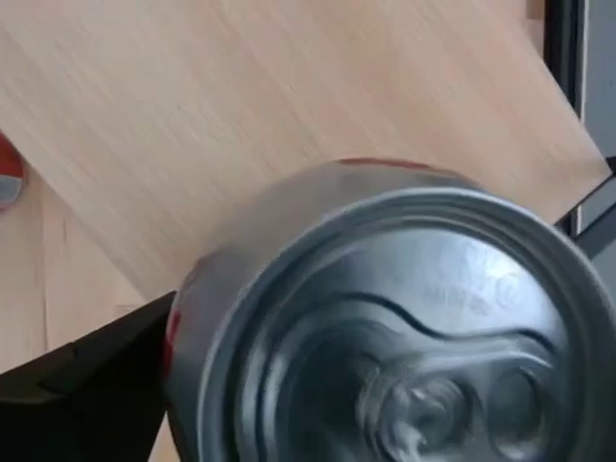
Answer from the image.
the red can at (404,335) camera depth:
6.4 centimeters
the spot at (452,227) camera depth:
6.5 centimeters
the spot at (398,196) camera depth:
6.3 centimeters
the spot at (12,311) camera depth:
28.7 centimeters
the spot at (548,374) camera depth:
6.7 centimeters
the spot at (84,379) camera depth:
6.5 centimeters
